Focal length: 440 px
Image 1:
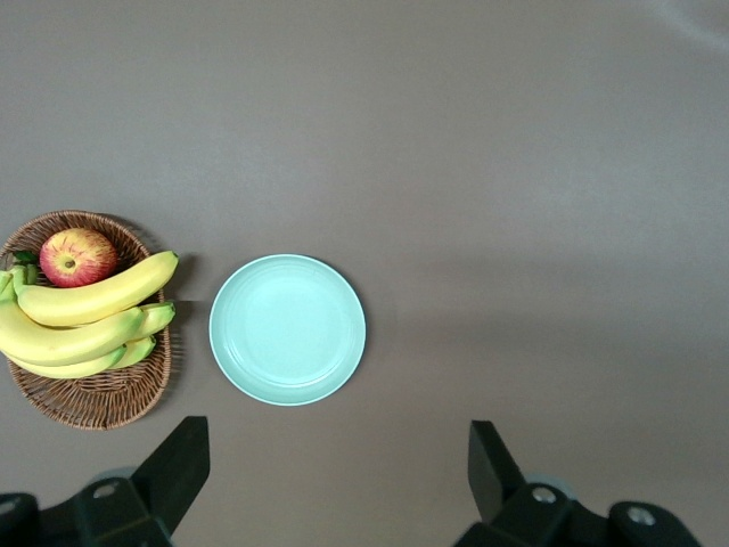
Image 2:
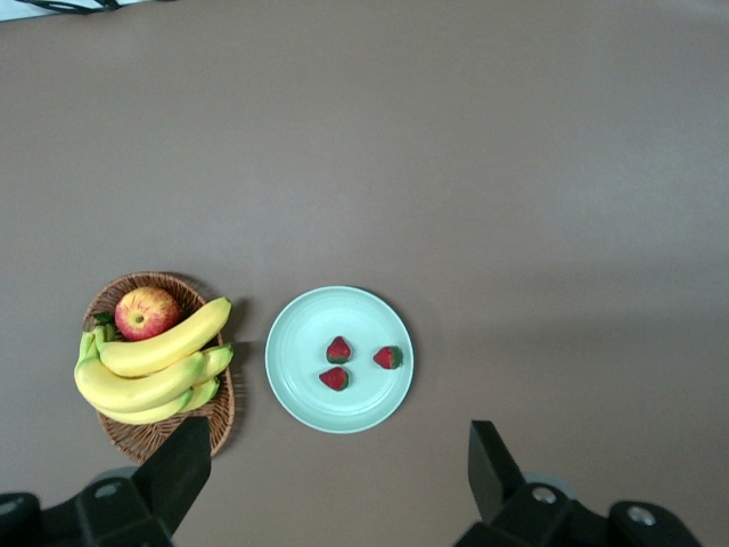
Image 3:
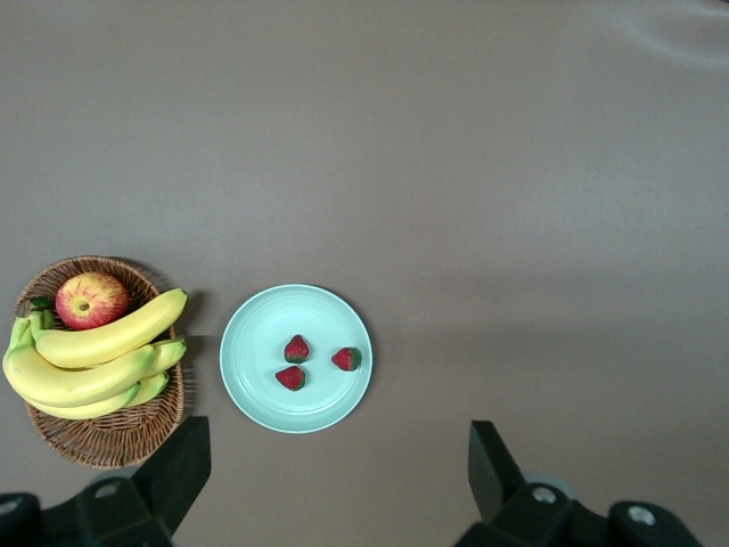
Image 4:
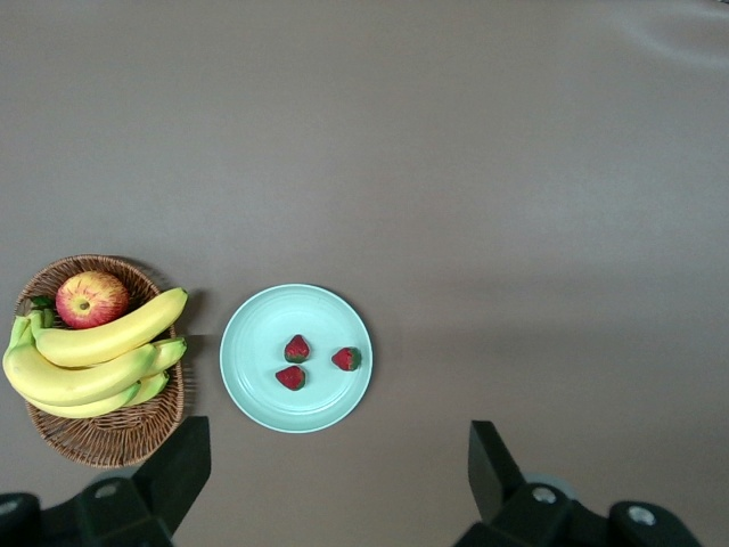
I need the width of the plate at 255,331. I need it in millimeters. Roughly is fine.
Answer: It's about 200 millimeters across.
